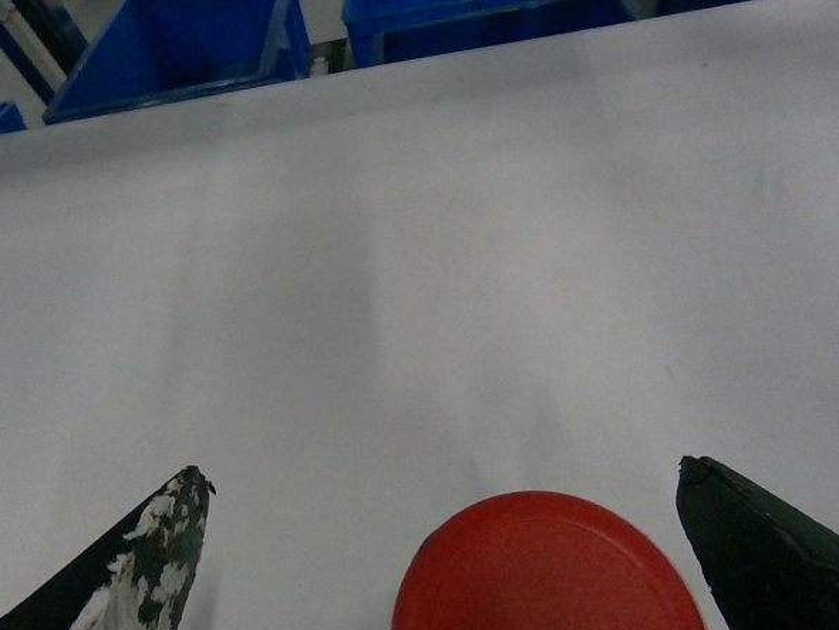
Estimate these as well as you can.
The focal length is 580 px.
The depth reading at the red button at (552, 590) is 6.5 cm.
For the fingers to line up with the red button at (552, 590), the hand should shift 0.9 cm to the right.
